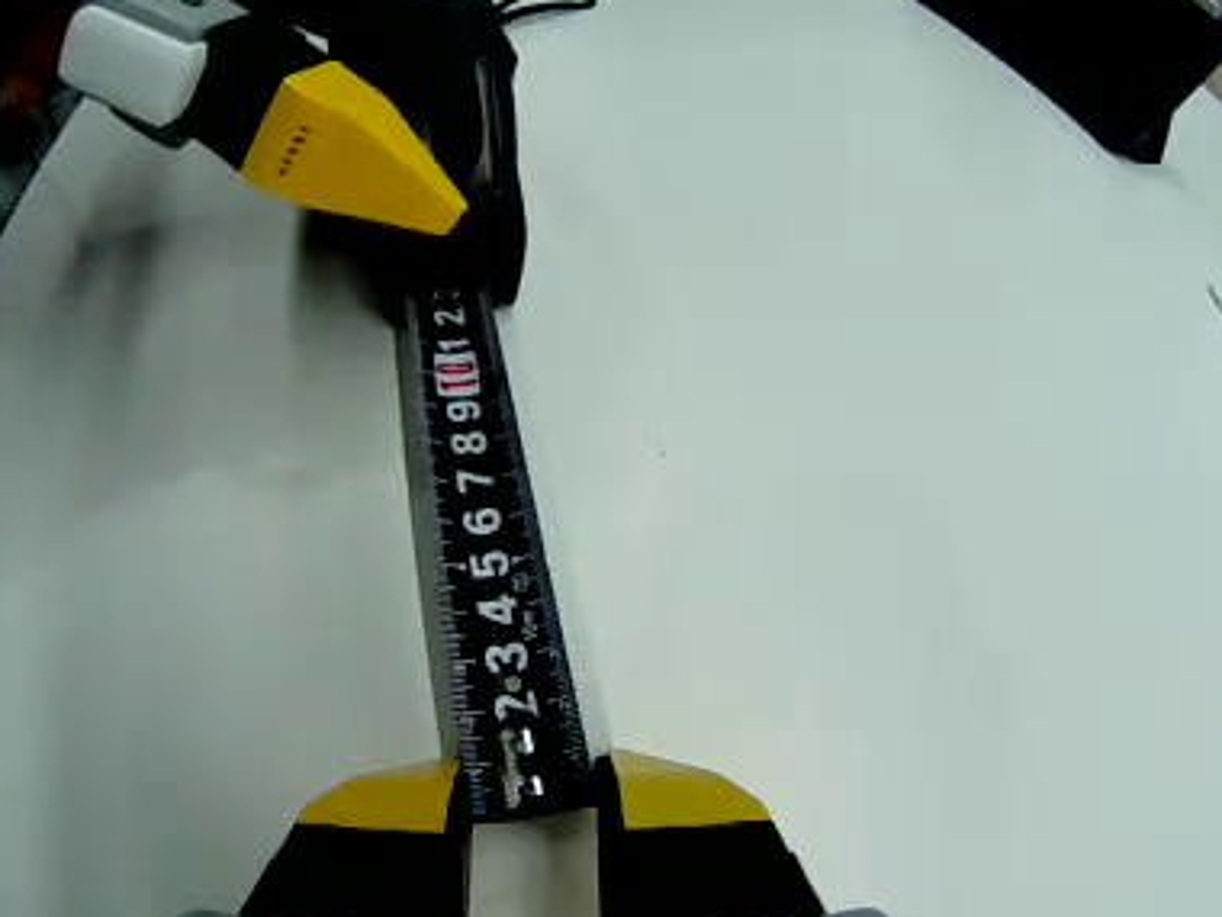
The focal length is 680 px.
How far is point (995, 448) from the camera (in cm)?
16.1
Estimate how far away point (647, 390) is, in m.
0.173
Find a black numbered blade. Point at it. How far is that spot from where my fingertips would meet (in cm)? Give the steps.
Where the fingertips would meet: pixel (532, 752), depth ≈ 12.5 cm
Black numbered blade: pixel (490, 606), depth ≈ 12.4 cm
Ahead = object depth - fingertip depth = 12.4 - 12.5 = -0.1 cm
Right of the fingertips ≈ -0.8 cm
Down from the fingertips ≈ -3.1 cm
Straight-line distance = √(ahead² + right² + down²) = √((-0.1)² + (-0.8)² + (-3.1)²) = 3.2 cm
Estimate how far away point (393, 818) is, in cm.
8.2
